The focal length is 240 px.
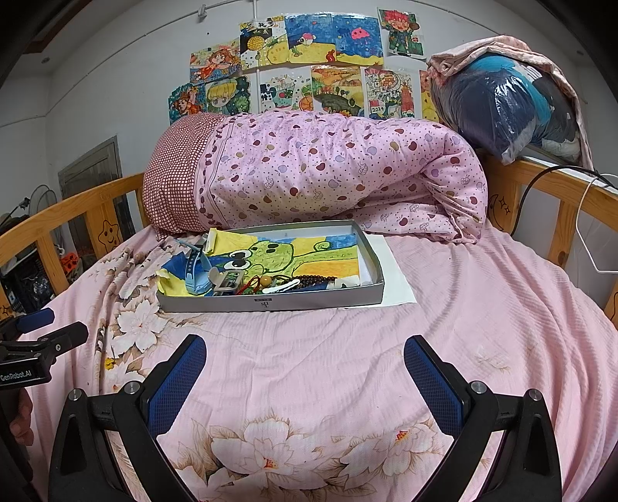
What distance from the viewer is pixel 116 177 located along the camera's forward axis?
1.150 meters

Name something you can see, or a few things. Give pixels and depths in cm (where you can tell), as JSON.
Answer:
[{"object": "dark bead string", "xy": [313, 279]}, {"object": "light blue watch", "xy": [197, 270]}, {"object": "white hair clip", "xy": [286, 287]}, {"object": "metal buckle", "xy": [228, 282], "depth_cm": 34.6}, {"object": "rolled pink quilt", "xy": [328, 178], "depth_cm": 44.7}, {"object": "shallow grey box", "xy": [270, 303], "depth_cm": 31.8}]

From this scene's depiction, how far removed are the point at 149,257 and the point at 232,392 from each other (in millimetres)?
441

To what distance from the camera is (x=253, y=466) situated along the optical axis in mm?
143

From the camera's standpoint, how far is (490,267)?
325 mm

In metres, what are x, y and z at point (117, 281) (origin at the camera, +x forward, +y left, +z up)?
(0.380, 0.388, -0.026)

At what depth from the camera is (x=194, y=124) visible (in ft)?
1.914

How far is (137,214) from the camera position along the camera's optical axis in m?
1.286

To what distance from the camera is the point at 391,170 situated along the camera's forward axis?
42.9 centimetres

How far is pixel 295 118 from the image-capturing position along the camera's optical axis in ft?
1.803

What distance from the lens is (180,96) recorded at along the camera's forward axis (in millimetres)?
937

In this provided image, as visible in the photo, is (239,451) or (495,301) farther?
(495,301)

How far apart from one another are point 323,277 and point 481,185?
406 millimetres

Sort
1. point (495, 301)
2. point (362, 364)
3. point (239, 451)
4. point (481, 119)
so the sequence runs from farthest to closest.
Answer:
point (481, 119) → point (495, 301) → point (362, 364) → point (239, 451)

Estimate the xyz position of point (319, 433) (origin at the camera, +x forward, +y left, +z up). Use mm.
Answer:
(170, -12, -141)

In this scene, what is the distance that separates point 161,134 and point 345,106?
1.053 metres

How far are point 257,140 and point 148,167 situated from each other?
1.220ft

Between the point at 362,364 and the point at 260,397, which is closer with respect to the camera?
the point at 260,397
